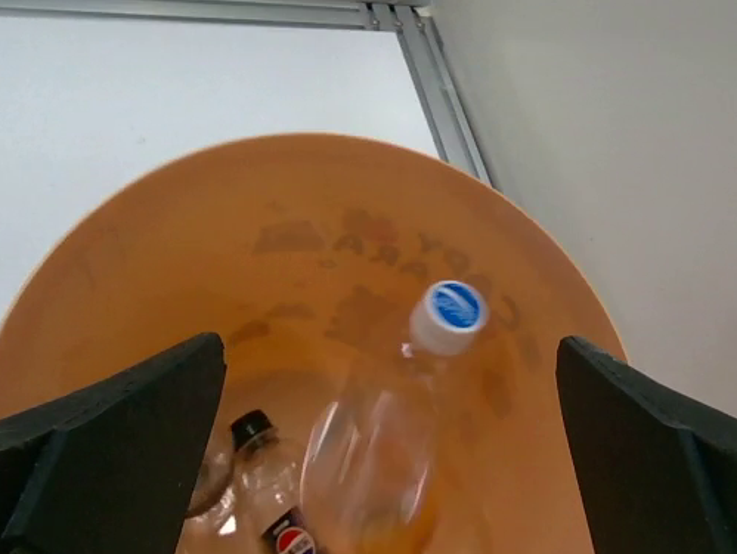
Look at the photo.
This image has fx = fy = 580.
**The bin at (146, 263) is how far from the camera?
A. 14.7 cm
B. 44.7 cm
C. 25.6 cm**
C

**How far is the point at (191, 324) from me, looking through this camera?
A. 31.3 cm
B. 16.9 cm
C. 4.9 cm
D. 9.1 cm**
A

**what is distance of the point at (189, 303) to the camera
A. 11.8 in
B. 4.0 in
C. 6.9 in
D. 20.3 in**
A

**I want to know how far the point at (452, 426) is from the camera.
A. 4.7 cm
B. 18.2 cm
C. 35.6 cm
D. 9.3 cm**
C

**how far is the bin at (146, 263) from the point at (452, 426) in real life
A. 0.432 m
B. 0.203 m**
B

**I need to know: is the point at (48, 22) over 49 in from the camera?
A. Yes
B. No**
B

